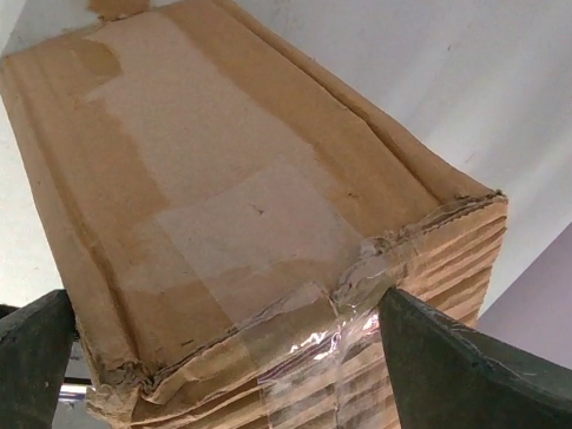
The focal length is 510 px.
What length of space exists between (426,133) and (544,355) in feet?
1.65

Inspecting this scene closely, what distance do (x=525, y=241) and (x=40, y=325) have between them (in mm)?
658

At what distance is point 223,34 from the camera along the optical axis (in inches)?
9.05

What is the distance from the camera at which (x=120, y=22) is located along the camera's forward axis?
0.24m

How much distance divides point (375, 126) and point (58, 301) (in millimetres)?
116

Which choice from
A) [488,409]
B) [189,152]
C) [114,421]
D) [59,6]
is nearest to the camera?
[488,409]

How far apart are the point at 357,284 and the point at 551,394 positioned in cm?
6.3

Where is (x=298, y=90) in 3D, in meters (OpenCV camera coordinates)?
(0.004, -0.047, 0.195)

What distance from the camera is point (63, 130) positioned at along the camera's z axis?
0.591ft

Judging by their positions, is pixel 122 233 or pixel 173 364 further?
pixel 122 233

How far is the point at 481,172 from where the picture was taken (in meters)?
0.52

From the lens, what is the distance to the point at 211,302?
0.13 meters

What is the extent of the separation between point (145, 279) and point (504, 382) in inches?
3.49

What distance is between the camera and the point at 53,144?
17.5 cm

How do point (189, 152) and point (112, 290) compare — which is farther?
point (189, 152)

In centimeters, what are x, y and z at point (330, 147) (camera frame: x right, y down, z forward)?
(1.4, -2.2, 17.1)

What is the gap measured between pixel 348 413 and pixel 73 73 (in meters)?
0.17

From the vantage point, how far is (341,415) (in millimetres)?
158

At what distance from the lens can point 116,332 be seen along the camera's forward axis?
0.399 ft

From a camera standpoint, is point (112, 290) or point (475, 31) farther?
point (475, 31)

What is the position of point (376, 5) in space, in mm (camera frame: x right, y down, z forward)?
(56, -133, 336)

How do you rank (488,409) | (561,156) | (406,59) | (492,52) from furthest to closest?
(561,156) > (492,52) > (406,59) > (488,409)

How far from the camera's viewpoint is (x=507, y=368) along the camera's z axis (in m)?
0.09
